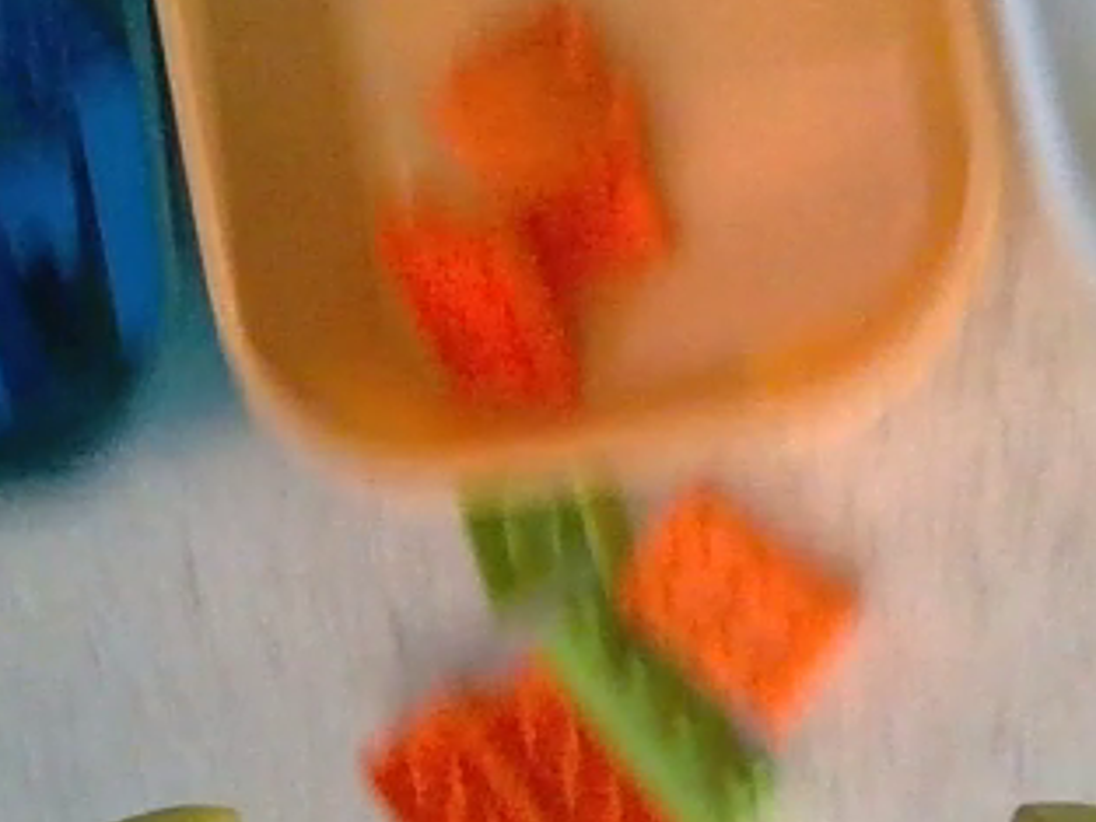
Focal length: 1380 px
If the orange lego at column 719, row 596 were pushed to the left in the image, would it end up nearer the photo's centre? Answer in JSON.
Answer: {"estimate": "yes"}
Does the right side of the frame lie nearer to the orange lego at column 719, row 596 than the left side does? Answer in JSON.
Answer: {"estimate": "yes"}
